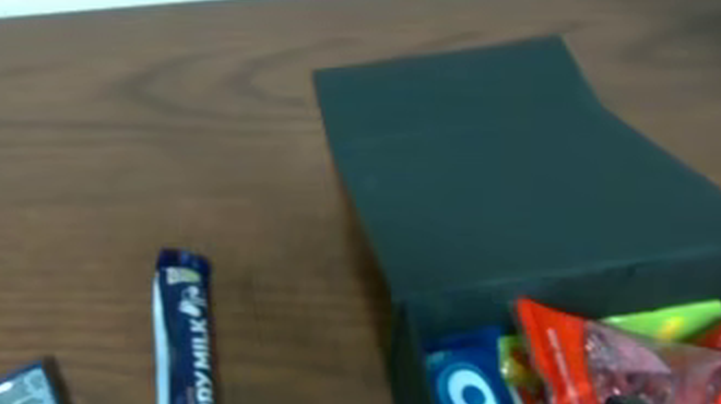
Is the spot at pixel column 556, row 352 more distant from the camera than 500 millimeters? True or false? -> False
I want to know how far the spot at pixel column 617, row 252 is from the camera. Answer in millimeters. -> 382 millimeters
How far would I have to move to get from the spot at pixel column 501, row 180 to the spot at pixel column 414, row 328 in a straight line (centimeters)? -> 14.4 centimeters
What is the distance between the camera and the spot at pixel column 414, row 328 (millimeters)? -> 349 millimeters
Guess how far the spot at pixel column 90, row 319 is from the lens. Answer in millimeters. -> 423 millimeters
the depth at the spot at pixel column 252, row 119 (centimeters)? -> 52.4 centimeters
